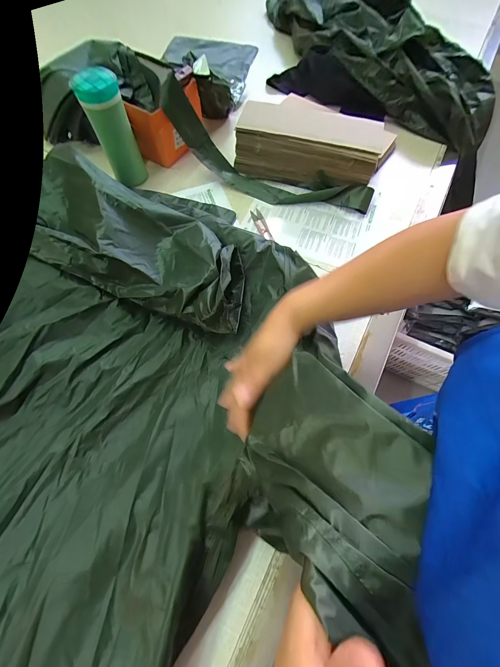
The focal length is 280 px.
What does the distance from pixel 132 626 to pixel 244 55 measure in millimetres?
1215

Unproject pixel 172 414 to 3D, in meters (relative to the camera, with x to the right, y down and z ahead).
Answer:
(-0.118, 0.123, 0.427)

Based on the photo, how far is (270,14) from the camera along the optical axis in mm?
843

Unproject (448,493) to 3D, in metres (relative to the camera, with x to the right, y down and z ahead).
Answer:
(0.112, 0.090, 0.159)

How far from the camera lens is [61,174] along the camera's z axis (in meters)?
0.460

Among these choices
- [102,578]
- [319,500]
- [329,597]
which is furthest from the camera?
[102,578]

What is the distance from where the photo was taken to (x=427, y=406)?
367mm

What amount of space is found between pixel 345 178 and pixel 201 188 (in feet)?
1.046

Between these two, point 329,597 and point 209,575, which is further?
point 209,575

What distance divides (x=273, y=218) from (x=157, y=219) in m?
0.246

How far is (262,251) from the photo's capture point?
1.621 feet

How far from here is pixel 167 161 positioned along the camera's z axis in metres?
0.634

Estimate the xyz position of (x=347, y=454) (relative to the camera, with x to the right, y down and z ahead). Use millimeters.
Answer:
(71, 89, 205)

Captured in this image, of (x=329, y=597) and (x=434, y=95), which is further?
(x=434, y=95)

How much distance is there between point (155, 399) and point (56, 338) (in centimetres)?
17.8

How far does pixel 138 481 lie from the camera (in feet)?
1.253

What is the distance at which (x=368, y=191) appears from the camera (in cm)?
61.0

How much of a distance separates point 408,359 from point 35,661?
4.174ft

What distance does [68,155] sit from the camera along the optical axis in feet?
1.511

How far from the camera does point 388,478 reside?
186mm

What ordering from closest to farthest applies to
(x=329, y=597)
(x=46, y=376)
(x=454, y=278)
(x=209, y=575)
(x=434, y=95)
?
(x=329, y=597) → (x=454, y=278) → (x=209, y=575) → (x=46, y=376) → (x=434, y=95)

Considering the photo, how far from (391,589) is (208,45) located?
125.6 centimetres

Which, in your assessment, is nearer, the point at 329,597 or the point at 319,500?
the point at 329,597
